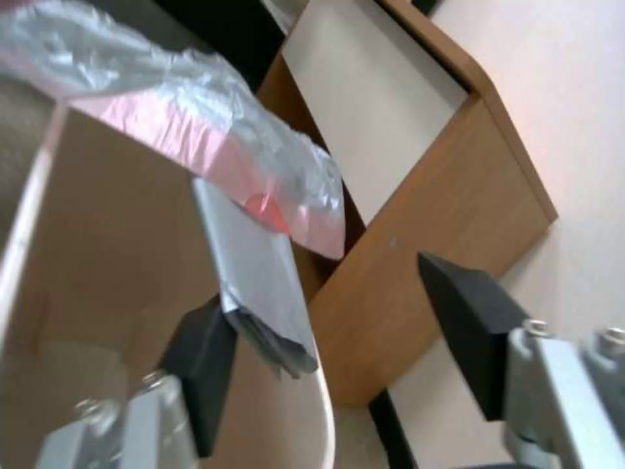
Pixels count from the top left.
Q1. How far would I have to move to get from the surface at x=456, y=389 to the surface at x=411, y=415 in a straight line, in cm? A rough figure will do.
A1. About 10 cm.

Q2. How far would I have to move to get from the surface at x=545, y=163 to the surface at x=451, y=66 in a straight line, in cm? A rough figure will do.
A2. About 34 cm.

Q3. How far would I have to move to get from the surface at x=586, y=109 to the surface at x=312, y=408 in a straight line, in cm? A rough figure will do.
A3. About 60 cm.

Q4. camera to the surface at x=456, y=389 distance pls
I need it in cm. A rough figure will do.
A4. About 57 cm.

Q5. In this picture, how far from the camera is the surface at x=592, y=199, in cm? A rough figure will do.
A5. About 48 cm.

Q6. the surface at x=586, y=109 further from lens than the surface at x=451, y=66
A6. Yes.

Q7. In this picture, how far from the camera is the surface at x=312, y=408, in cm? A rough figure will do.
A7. About 17 cm.

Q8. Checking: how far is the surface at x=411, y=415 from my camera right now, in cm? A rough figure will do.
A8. About 62 cm.

